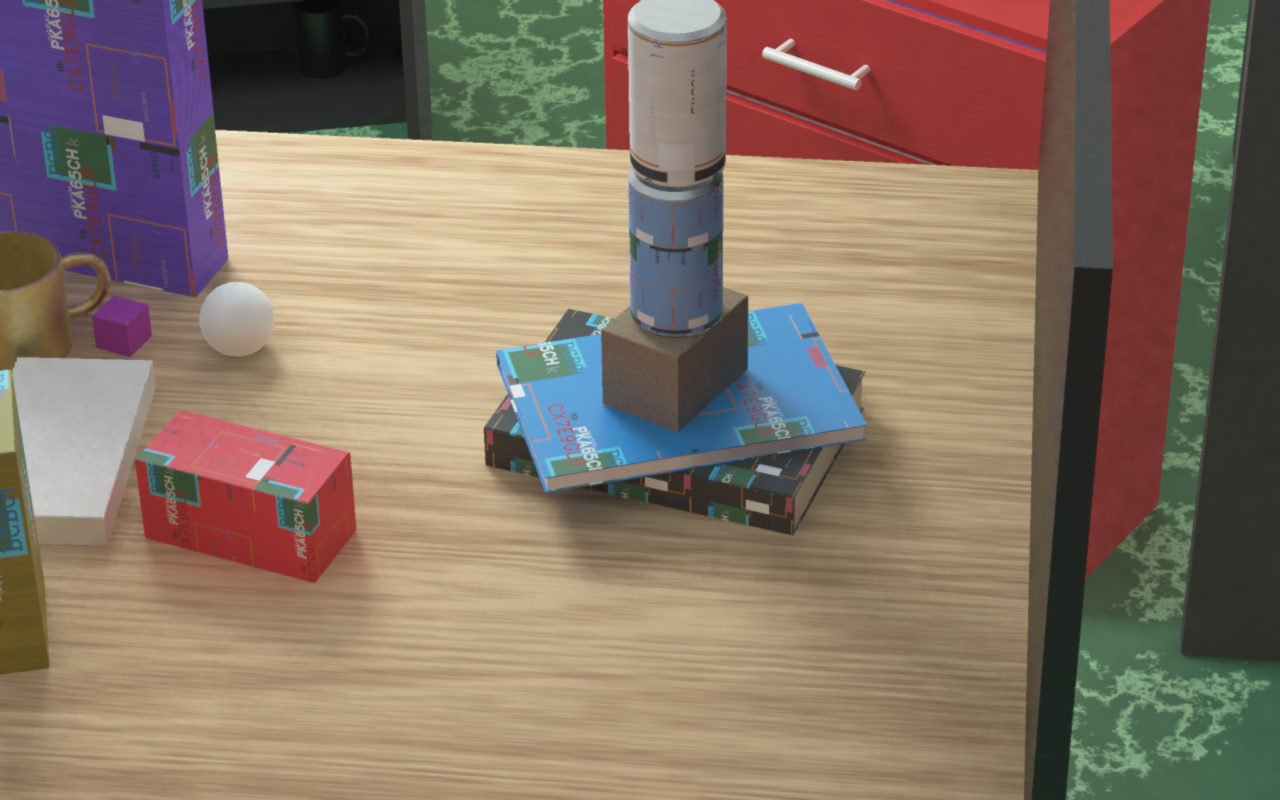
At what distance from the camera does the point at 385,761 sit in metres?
2.100

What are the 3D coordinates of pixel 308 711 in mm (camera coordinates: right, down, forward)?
(-219, 206, 2140)

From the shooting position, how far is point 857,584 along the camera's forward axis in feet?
7.351

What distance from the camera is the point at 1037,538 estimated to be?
2086 millimetres

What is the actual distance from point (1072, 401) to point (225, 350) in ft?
2.949

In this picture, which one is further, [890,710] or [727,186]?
[727,186]

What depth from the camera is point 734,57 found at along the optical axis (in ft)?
10.462

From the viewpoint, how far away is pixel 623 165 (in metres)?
2.687

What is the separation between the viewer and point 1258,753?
3.149 m

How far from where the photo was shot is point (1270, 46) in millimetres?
2847

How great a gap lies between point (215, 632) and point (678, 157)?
1.484 feet

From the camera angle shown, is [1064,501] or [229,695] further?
[229,695]

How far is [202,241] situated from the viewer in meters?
2.526

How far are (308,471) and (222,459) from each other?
0.063 meters

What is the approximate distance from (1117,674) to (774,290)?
34.66 inches

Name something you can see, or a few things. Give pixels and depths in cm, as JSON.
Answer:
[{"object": "can", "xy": [677, 91], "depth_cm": 216.5}, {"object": "block", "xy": [122, 326], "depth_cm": 245.5}]

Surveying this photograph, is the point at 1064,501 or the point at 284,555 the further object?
the point at 284,555

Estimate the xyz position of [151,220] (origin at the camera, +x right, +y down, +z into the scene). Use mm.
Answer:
(-379, -139, 2506)
